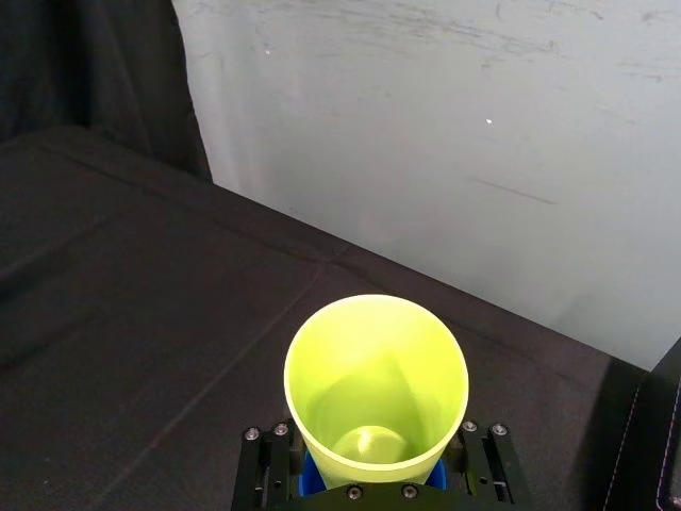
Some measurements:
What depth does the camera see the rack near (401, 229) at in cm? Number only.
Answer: no rack in view
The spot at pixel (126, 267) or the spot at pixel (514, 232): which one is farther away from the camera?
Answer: spot at pixel (514, 232)
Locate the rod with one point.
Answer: not in view
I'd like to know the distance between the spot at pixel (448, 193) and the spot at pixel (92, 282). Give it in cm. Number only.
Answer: 49.1
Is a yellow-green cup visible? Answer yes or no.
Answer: yes
